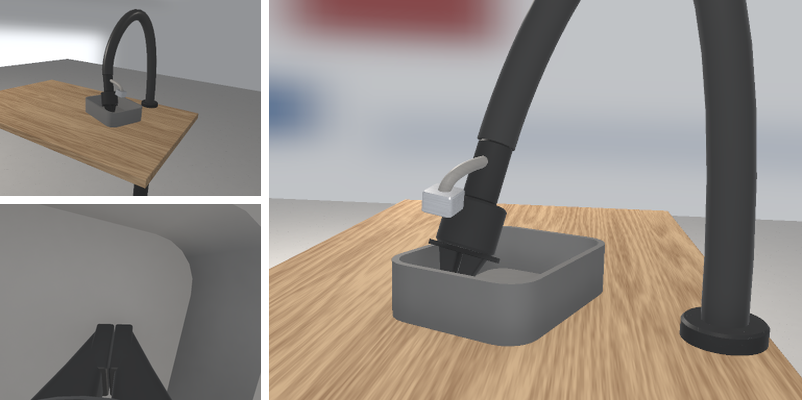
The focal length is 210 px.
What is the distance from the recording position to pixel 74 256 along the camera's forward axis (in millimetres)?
111

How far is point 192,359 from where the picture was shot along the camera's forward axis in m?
0.108

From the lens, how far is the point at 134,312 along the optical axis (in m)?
0.120

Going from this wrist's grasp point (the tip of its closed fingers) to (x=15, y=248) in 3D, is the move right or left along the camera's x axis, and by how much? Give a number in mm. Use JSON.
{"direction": "left", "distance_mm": 49}

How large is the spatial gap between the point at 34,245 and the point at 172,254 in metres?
0.073

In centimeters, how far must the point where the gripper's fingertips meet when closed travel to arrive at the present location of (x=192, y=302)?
4.7

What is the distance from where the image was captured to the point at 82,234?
0.361 feet

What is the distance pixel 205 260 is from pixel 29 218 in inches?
3.48

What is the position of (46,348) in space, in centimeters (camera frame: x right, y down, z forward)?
(-4.6, 2.5, 11.6)

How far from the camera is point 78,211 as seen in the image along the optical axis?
103mm

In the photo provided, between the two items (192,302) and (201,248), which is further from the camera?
(192,302)

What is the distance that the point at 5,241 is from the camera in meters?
0.105

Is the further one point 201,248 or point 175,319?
point 175,319

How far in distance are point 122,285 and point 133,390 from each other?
59 millimetres

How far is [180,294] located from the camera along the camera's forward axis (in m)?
0.123

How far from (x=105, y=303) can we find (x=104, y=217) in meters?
0.044

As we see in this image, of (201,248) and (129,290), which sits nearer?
(201,248)

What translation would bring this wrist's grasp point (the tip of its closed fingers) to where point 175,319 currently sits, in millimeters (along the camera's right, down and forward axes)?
(34, -9, 9)

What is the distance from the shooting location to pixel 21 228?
0.346ft

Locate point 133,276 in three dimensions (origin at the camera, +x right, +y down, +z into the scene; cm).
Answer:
(0.2, -1.4, 11.7)

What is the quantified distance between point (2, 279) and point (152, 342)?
0.087 m

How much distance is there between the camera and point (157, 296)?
0.397 ft

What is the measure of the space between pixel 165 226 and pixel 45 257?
6.2 cm

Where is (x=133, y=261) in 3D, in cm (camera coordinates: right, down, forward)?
(0.2, -2.2, 11.6)
